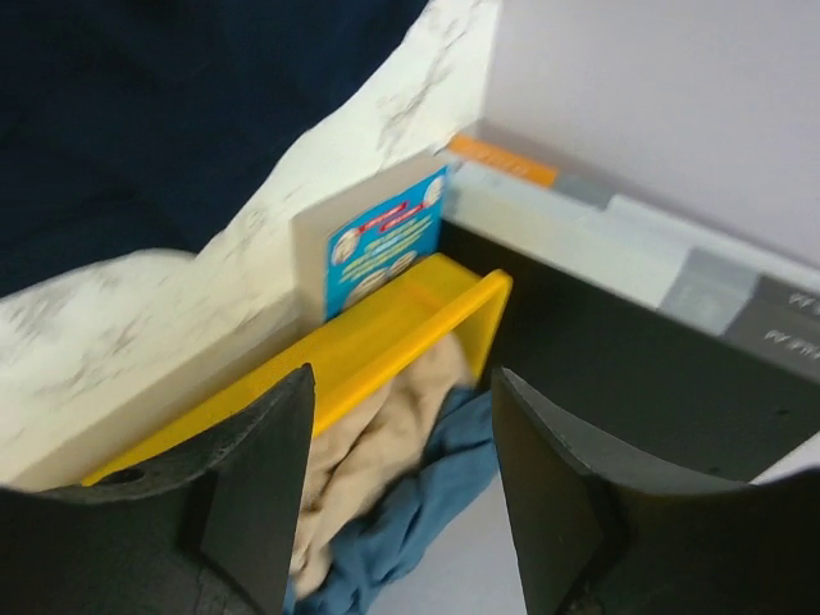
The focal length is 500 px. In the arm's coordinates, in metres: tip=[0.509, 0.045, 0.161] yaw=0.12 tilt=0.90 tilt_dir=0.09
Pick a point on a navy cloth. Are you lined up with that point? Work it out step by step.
Navy cloth: at (149, 112)
Where the gripper would land if lowered vertically: (134, 198)
Offset right in the image: about 0.021 m
Offset up in the image: about 0.029 m
Image right, in the arm's axes = (cos(yaw), sin(yaw)) = (cos(0.12), sin(0.12)) = (0.993, 0.120)
Image up, in the arm's axes = (-sin(yaw), cos(yaw)) = (-0.120, 0.993)
Move = offset right * image right + offset up * image up = 0.021 * (0.993, 0.120) + 0.029 * (-0.120, 0.993) = (0.017, 0.031) m
New position = tip + move = (0.509, 0.045) + (0.017, 0.031) = (0.526, 0.076) m
Distance to move = sqrt(0.017^2 + 0.031^2) = 0.035 m
Lined up (within 0.02 m)? 0.035 >= 0.02, so no
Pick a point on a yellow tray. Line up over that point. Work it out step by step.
Yellow tray: at (354, 352)
Where the gripper would land if lowered vertically: (134, 198)
Offset right in the image: about 0.056 m
Offset up in the image: about -0.126 m
Image right, in the arm's axes = (cos(yaw), sin(yaw)) = (cos(0.12), sin(0.12)) = (0.993, 0.120)
Image up, in the arm's axes = (-sin(yaw), cos(yaw)) = (-0.120, 0.993)
Move = offset right * image right + offset up * image up = 0.056 * (0.993, 0.120) + (-0.126) * (-0.120, 0.993) = (0.071, -0.118) m
New position = tip + move = (0.509, 0.045) + (0.071, -0.118) = (0.580, -0.073) m
Distance to move = sqrt(0.071^2 + (-0.118)^2) = 0.138 m
Already lined up (within 0.02 m)? 0.138 >= 0.02, so no
